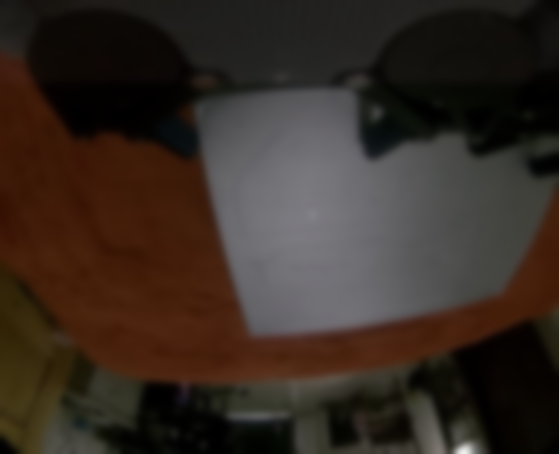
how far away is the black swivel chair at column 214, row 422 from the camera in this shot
I'd say 1189 millimeters.
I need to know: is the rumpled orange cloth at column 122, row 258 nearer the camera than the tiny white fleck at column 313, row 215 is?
no
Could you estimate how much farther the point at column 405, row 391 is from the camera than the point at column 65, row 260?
1615 millimeters behind.
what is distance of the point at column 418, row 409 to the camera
Around 1835 millimeters.
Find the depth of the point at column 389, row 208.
Somewhere near 169 millimeters.
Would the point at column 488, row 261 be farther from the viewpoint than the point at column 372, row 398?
no
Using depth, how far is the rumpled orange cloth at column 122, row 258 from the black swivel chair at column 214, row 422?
It comes to 1410 millimeters.
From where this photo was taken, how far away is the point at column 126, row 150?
Maybe 292 millimeters.
